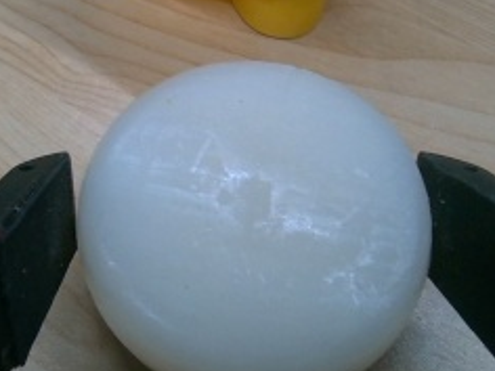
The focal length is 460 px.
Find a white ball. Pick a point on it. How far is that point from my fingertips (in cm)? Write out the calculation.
Where the fingertips would meet: at (238, 189), depth ≈ 11.2 cm
White ball: at (254, 227), depth ≈ 7.3 cm
Forward = object depth − fingertip depth = 7.3 − 11.2 = -3.9 cm
Right of the fingertips ≈ 0.0 cm
Down from the fingertips ≈ 0.4 cm
Straight-line distance = √(forward² + right² + down²) = √((-3.9)² + 0.0² + 0.4²) = 3.9 cm
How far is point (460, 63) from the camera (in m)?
0.142
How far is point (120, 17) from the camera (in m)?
0.154
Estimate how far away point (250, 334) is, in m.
0.068
